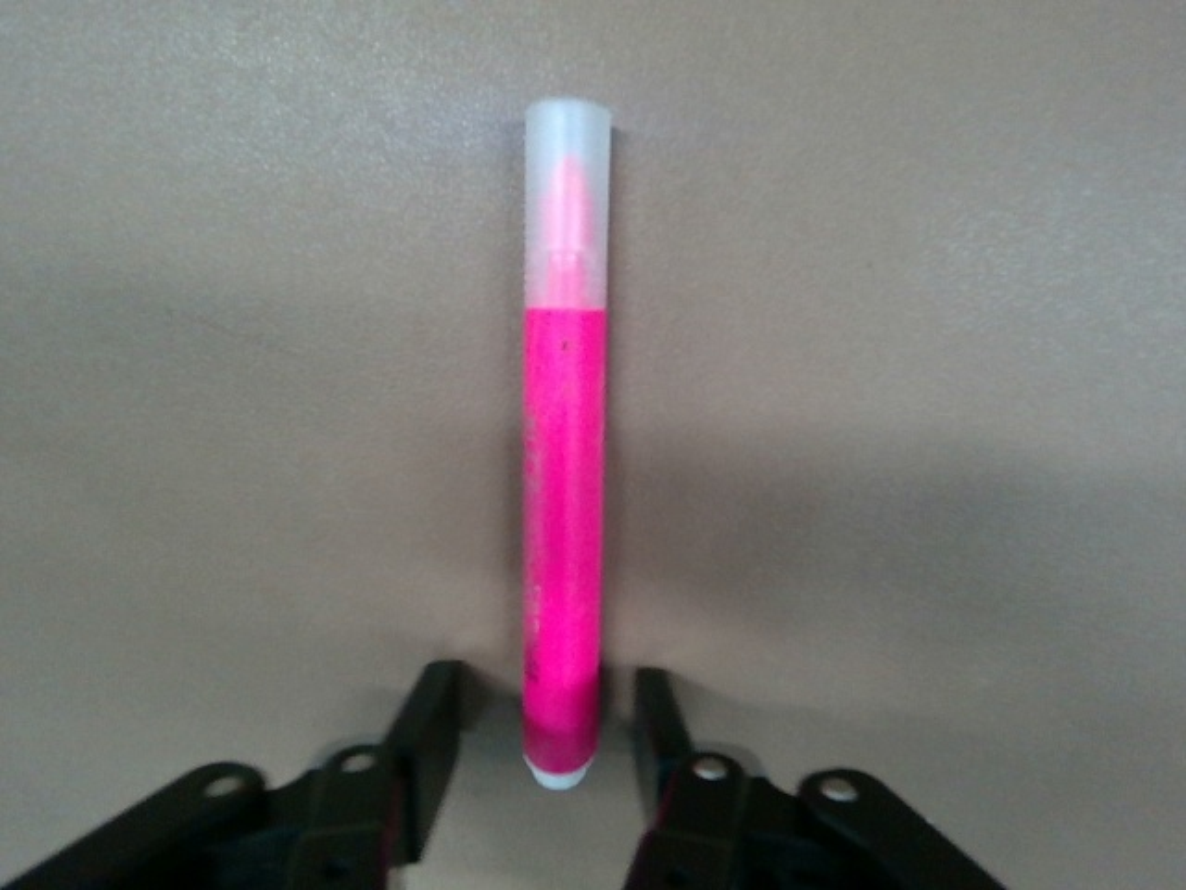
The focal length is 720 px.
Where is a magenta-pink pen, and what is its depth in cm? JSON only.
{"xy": [566, 128], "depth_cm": 11.8}
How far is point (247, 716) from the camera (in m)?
0.157
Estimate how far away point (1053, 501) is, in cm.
14.1
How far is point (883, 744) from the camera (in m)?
0.152
